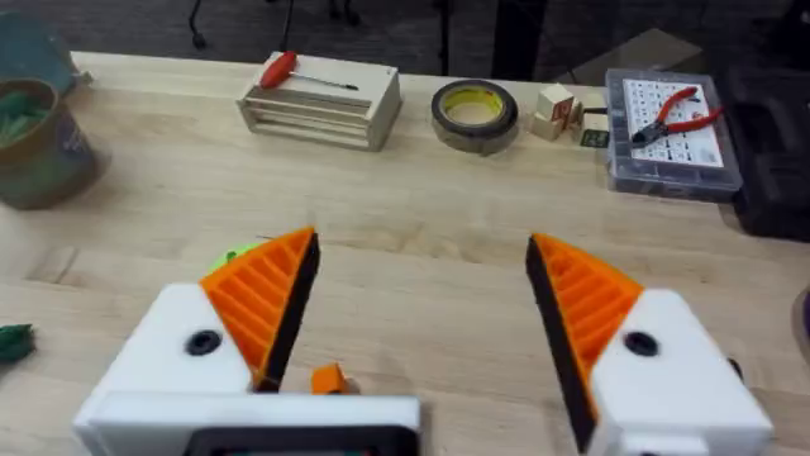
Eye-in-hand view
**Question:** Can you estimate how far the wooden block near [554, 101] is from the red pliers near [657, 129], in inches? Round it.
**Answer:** 5

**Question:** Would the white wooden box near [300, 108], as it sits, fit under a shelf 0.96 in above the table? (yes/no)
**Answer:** no

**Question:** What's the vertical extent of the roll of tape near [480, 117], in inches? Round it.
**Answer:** 1

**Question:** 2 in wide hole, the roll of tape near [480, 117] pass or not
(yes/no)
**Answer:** no

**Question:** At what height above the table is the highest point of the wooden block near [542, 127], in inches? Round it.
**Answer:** 1

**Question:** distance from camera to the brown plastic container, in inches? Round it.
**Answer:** 21

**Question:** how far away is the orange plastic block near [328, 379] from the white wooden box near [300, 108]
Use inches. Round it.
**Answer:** 14

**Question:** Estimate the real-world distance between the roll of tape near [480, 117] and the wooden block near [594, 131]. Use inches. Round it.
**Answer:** 6

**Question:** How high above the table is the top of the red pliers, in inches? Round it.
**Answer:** 2

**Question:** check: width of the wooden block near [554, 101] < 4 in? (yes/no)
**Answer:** yes

